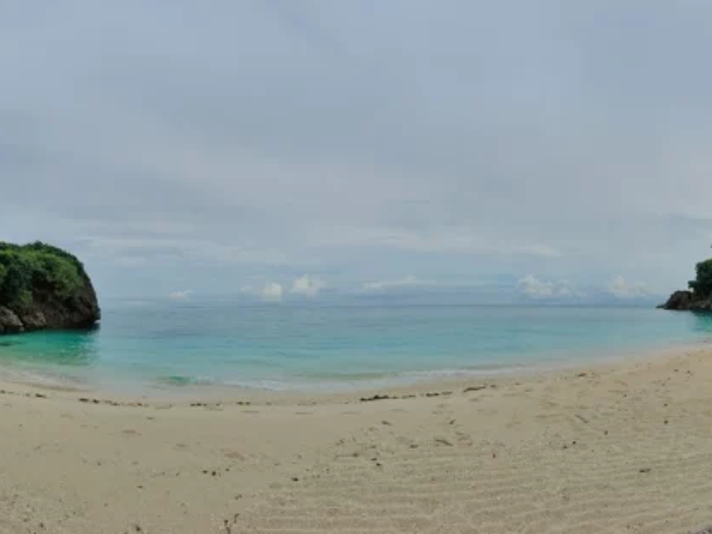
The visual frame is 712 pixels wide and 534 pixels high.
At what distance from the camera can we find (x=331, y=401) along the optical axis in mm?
10897

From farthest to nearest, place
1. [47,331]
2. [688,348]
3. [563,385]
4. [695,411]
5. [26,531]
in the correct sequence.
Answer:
[47,331] > [688,348] > [563,385] > [695,411] > [26,531]

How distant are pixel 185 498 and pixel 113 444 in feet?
6.60

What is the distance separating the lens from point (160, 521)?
4892 mm

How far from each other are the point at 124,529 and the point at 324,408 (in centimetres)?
492

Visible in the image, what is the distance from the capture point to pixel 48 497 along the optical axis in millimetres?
5413

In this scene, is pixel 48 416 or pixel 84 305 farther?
pixel 84 305

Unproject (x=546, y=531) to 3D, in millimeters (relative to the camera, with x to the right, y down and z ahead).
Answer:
(1482, 2037, 4211)

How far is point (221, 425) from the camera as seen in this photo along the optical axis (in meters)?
7.91

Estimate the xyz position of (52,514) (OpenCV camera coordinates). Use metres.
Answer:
(-2.34, 1.97, 5.06)

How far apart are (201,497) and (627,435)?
4.83 m

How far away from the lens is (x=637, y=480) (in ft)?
16.5

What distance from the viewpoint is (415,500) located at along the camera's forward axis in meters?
5.01

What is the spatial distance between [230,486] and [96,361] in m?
17.5

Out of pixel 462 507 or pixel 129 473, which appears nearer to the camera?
pixel 462 507

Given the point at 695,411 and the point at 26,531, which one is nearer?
the point at 26,531

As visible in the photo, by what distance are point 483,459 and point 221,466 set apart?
8.88ft

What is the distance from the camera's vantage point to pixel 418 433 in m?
7.25

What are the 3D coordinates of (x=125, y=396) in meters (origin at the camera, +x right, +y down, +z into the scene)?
(-4.62, 2.69, 12.97)

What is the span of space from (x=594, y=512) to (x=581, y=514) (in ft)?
0.39

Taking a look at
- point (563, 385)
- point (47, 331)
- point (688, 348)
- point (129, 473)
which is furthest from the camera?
point (47, 331)

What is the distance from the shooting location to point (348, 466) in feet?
19.9

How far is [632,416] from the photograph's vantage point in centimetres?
752
